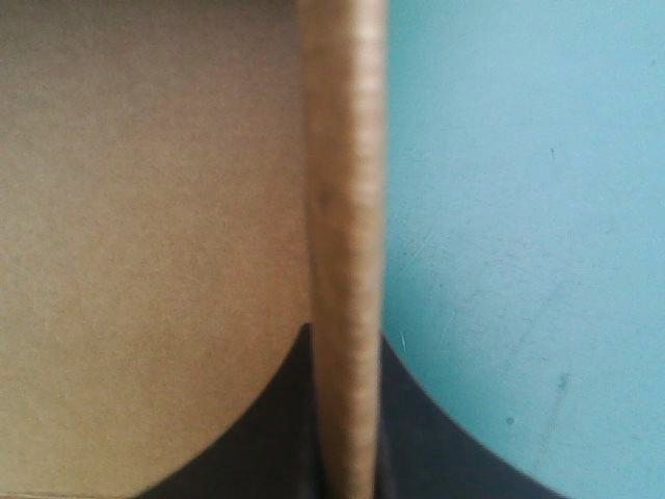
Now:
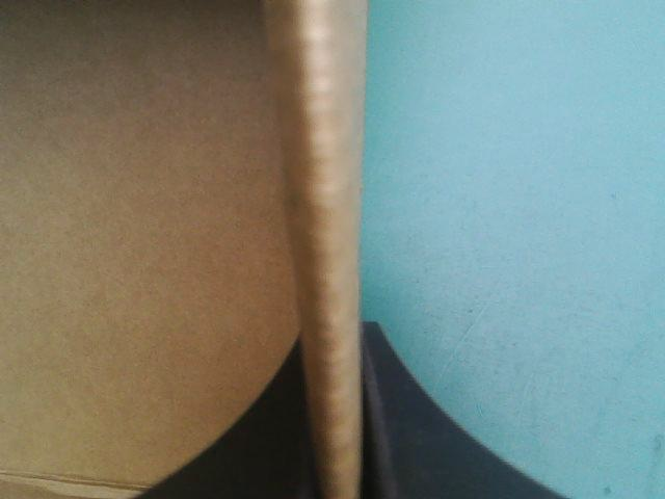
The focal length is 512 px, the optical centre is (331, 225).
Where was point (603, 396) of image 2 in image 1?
[517, 336]
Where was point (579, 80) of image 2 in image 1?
[532, 36]
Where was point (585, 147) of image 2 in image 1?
[530, 102]
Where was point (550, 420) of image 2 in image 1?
[465, 355]
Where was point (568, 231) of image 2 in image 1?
[504, 182]
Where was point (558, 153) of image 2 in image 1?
[504, 107]
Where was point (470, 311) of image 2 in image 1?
[404, 254]
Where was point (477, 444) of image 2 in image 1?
on the gripper
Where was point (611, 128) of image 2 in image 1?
[558, 84]
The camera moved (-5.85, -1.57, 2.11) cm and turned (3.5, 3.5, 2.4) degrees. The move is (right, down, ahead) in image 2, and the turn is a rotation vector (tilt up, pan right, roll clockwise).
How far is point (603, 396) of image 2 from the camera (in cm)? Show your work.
In image 1: (517, 336)
Lens distortion: small
Without the rotation = (517, 336) rotated by (-3.5, -3.5, -2.4) degrees = (490, 359)
Disparity in x = 490 − 603 = -113 px
Pixels from centre = 490 − 331 = 159 px
Depth = (focal length × move right − pixels from centre × move ahead) ÷ disparity = (512 × (-5.85) − 159 × 2.11) ÷ (-113) = (-2995.2 − 335.49) ÷ (-113) = -3330.69 ÷ (-113) = 29.5 cm
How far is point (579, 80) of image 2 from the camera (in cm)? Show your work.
In image 1: (532, 36)
Lens distortion: small
Without the rotation = (532, 36) rotated by (-3.5, -3.5, -2.4) degrees = (486, 67)
Disparity in x = 486 − 579 = -93 px
Pixels from centre = 486 − 331 = 155 px
Depth = (focal length × move right − pixels from centre × move ahead) ÷ disparity = (512 × (-5.85) − 155 × 2.11) ÷ (-93) = (-2995.2 − 327.05) ÷ (-93) = -3322.25 ÷ (-93) = 35.7 cm
